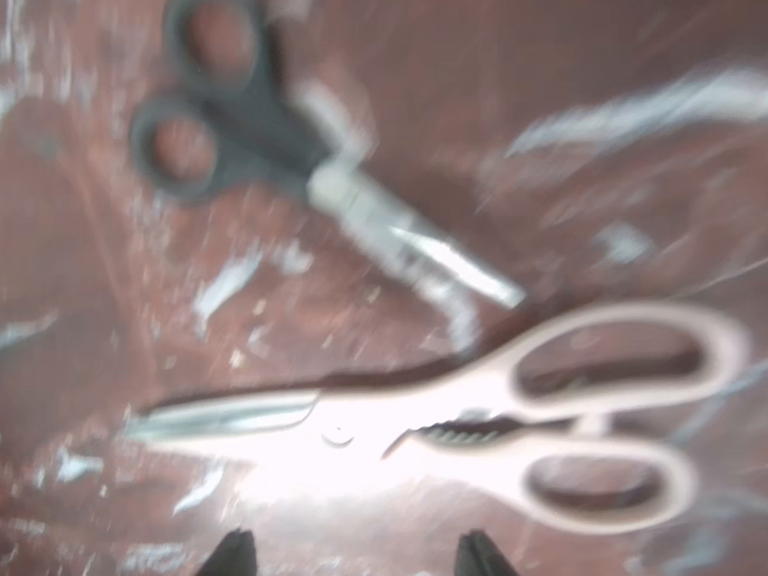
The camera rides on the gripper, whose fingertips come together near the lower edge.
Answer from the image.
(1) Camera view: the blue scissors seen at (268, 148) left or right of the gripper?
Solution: Left.
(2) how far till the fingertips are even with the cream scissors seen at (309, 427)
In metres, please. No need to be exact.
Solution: Roughly 0.05 m.
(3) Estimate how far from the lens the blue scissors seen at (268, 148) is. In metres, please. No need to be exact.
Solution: Roughly 0.13 m.
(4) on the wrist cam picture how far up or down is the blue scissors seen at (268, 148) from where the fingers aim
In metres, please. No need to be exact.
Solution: Up 0.08 m.
